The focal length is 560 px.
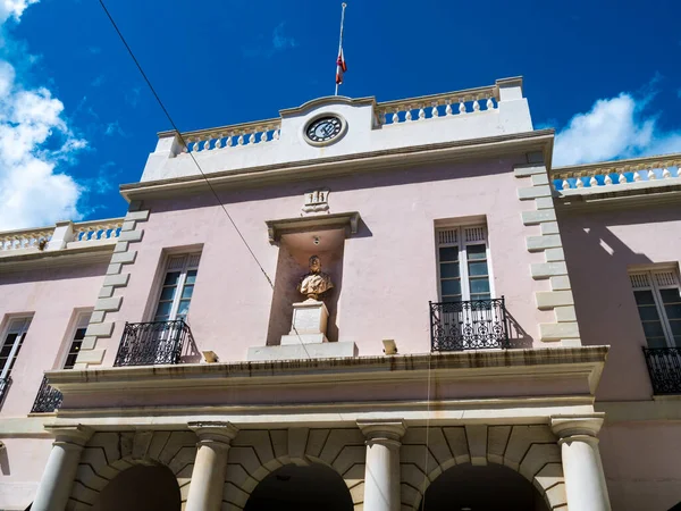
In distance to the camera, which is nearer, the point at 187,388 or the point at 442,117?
the point at 187,388

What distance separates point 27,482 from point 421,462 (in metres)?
7.96

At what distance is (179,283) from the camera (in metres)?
10.9

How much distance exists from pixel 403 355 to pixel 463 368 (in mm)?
861

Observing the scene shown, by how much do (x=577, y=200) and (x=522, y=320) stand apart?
12.6ft

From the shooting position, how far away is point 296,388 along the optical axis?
8.55 meters

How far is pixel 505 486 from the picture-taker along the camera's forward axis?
10328 mm

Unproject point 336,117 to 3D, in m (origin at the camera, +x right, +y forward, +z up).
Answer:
(-0.08, 11.89, 2.95)

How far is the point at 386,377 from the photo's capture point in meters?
8.12

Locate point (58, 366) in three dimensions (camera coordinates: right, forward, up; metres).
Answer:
(-6.16, 12.13, -2.42)

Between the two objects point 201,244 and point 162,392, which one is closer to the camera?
point 162,392

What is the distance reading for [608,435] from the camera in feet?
29.3

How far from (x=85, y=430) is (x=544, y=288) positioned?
7.74m

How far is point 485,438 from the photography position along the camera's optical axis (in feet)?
25.5

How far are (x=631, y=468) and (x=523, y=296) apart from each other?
316 cm

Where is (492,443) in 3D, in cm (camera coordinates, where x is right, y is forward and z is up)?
(211, 775, -262)

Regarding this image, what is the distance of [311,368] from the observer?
8430 mm

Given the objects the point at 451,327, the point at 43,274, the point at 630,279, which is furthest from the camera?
the point at 43,274

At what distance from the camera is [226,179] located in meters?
11.5

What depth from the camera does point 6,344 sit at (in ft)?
43.0

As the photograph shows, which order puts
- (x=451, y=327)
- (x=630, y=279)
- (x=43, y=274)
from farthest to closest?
(x=43, y=274)
(x=630, y=279)
(x=451, y=327)

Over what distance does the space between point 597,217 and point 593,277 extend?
4.51ft
